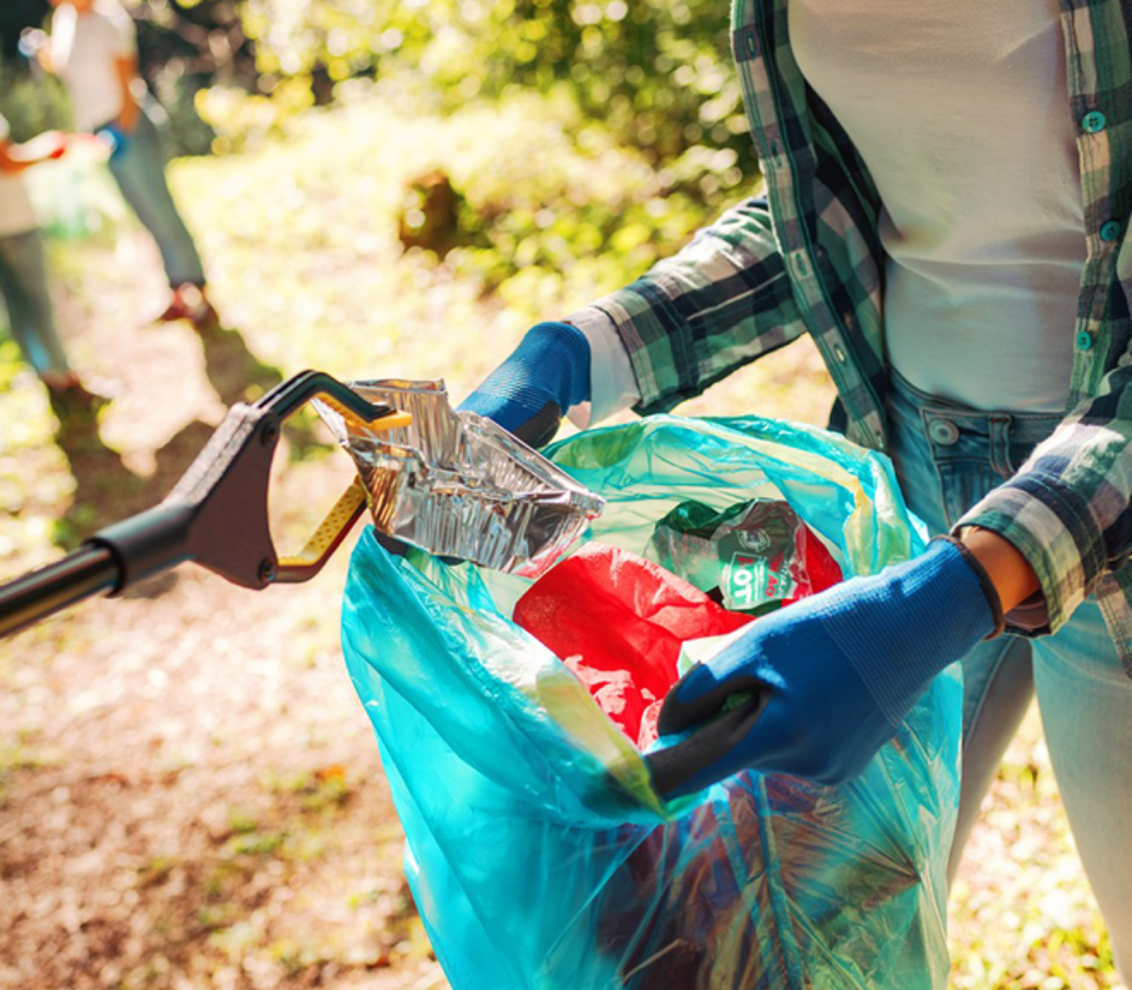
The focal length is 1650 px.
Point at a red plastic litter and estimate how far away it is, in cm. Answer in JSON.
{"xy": [621, 628], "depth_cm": 99.6}
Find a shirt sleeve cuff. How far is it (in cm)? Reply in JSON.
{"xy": [1045, 546], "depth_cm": 85.5}
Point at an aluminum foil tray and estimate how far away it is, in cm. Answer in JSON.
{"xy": [463, 482], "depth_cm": 95.9}
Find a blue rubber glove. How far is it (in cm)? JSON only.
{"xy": [829, 675], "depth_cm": 80.3}
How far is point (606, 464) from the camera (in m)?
1.088
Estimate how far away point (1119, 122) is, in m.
0.932
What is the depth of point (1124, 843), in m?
1.072
